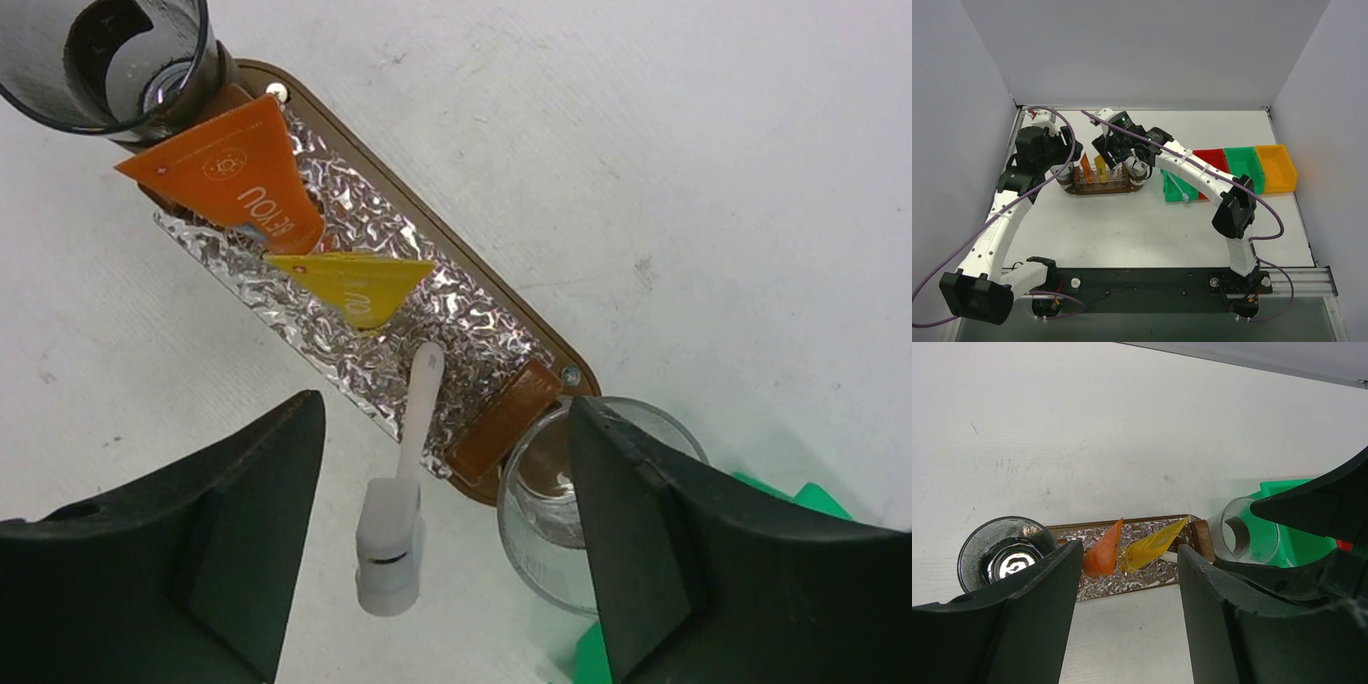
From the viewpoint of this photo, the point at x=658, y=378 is 36 cm away.
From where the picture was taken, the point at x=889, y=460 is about 37 cm away.
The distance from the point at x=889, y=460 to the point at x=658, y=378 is 16 cm.
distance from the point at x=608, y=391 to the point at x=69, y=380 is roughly 32 cm
